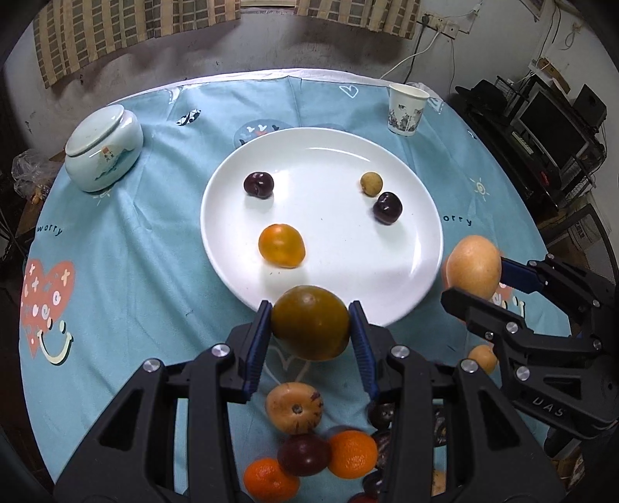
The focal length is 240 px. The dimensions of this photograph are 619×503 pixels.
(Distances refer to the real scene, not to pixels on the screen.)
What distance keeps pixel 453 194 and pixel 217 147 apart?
352 mm

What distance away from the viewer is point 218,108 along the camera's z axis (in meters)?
0.334

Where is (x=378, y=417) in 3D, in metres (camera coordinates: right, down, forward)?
(0.058, 0.145, 0.156)

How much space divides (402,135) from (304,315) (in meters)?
0.380

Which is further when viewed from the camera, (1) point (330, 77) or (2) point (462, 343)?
(1) point (330, 77)

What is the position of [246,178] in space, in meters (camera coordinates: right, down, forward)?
(-0.068, -0.072, 0.241)

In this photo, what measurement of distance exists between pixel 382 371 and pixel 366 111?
1.410 ft

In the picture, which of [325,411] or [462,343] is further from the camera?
[462,343]

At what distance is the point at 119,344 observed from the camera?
161 millimetres

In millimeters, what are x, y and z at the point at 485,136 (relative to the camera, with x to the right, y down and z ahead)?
(819, -507, 795)

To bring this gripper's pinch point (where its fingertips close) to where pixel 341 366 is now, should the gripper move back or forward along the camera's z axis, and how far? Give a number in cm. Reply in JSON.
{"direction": "forward", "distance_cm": 5.7}

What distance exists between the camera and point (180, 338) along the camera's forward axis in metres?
0.179

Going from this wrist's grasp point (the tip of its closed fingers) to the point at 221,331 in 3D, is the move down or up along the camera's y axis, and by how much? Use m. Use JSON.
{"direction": "down", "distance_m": 0.040}

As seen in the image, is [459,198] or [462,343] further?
[459,198]

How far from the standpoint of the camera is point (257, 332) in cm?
9.1

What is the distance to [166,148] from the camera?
279 mm

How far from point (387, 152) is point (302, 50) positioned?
0.805 metres

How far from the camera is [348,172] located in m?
0.289

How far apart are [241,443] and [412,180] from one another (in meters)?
0.338

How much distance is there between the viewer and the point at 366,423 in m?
0.165

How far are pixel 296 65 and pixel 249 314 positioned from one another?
39.24 inches

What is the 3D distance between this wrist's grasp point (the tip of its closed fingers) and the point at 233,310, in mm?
99

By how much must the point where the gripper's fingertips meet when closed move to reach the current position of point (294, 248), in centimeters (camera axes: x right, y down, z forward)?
(-1.2, -3.2, 7.2)

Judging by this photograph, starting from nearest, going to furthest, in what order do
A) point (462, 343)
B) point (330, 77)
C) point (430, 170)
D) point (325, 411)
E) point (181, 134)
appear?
point (325, 411) → point (462, 343) → point (181, 134) → point (430, 170) → point (330, 77)

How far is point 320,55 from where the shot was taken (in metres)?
0.756

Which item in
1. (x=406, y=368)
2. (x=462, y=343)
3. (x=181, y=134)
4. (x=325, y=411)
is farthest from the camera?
(x=181, y=134)

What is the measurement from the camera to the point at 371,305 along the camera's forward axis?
0.684 feet
